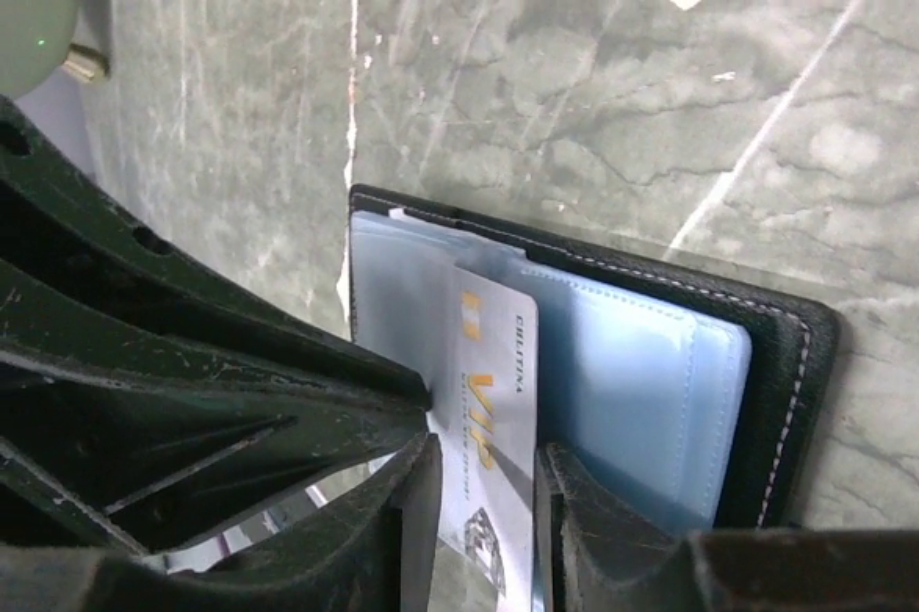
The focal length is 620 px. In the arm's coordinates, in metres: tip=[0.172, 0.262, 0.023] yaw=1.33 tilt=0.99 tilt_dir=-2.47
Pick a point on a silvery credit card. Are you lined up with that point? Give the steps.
Silvery credit card: at (486, 410)
Where the gripper would land if it went straight down: (510, 437)
Error right in the picture ≈ -0.009 m
Error up in the picture ≈ 0.003 m
Picture right, in the arm's axes = (cos(yaw), sin(yaw)) = (cos(1.33), sin(1.33)) = (0.238, 0.971)
Picture up, in the arm's axes = (-sin(yaw), cos(yaw)) = (-0.971, 0.238)
Move = error right × picture right + error up × picture up = -0.009 × (0.238, 0.971) + 0.003 × (-0.971, 0.238) = (-0.005, -0.008) m
Goal = tip + move = (0.172, 0.262) + (-0.005, -0.008) = (0.167, 0.254) m
Length of the move = √((-0.005)² + (-0.008)²) = 0.009 m
Lined up (within 0.02 m)? 0.009 < 0.02, so yes
